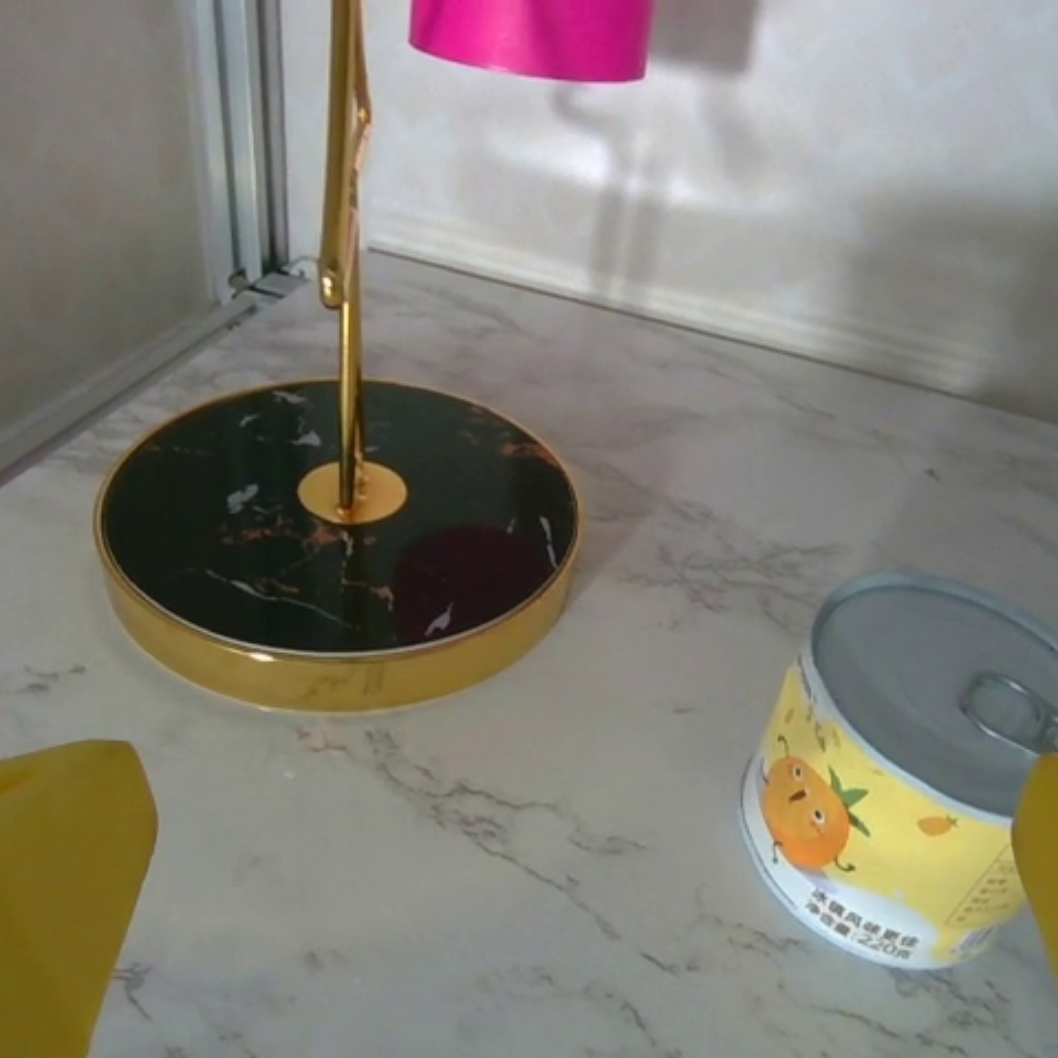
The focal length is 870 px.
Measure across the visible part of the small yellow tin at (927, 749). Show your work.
Real size ≈ 9.5 cm
Endpoints: (798, 921), (1026, 618)
Size in pixels = √((1026 − 798)² + (921 − 618)²) = 379 px
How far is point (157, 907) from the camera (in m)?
0.192
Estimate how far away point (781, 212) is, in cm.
44.7
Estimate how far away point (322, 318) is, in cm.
43.3
